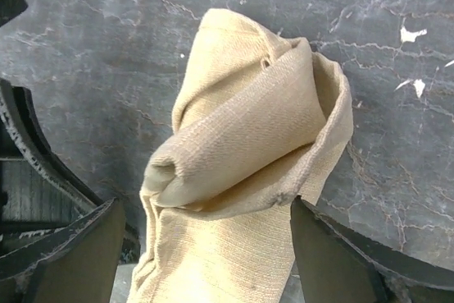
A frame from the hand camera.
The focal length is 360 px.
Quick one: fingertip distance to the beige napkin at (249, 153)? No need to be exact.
Looks like 1in.
